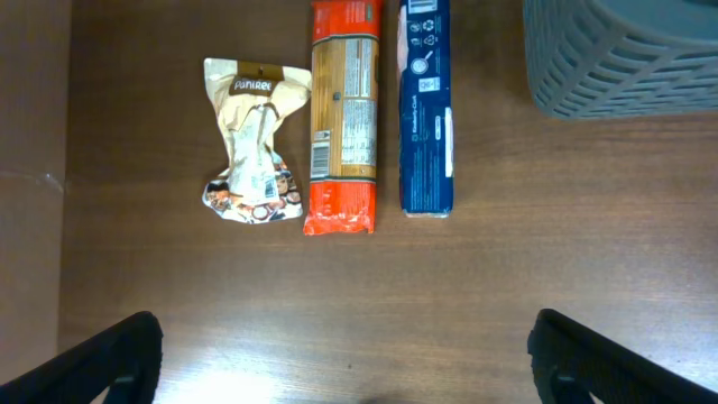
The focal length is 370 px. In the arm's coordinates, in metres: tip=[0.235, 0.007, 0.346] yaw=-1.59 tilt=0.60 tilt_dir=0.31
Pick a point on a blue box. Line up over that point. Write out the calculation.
Blue box: at (424, 28)
Going straight down, the gripper lands at: (421, 261)
Offset right in the image ≈ 0.009 m
Offset up in the image ≈ 0.252 m
Image right, in the arm's axes = (cos(yaw), sin(yaw)) = (cos(-1.59), sin(-1.59)) = (-0.019, -1.000)
Image up, in the arm's axes = (-sin(yaw), cos(yaw)) = (1.000, -0.019)
Move = offset right × image right + offset up × image up = 0.009 × (-0.019, -1.000) + 0.252 × (1.000, -0.019) = (0.252, -0.014) m
Goal = tip + move = (0.235, 0.007) + (0.252, -0.014) = (0.487, -0.007) m
Distance to move = √(0.252² + (-0.014)²) = 0.252 m
Lined up before moving (within 0.02 m)? 0.252 ≥ 0.02, so no
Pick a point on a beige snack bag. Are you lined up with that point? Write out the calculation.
Beige snack bag: at (258, 91)
Going straight down, the gripper lands at: (421, 261)
Offset right in the image ≈ -0.207 m
Offset up in the image ≈ 0.217 m
Image right, in the arm's axes = (cos(yaw), sin(yaw)) = (cos(-1.59), sin(-1.59)) = (-0.019, -1.000)
Image up, in the arm's axes = (-sin(yaw), cos(yaw)) = (1.000, -0.019)
Move = offset right × image right + offset up × image up = -0.207 × (-0.019, -1.000) + 0.217 × (1.000, -0.019) = (0.221, 0.203) m
Goal = tip + move = (0.235, 0.007) + (0.221, 0.203) = (0.456, 0.210) m
Distance to move = √(0.221² + 0.203²) = 0.300 m
Lined up (within 0.02 m)? 0.300 ≥ 0.02, so no
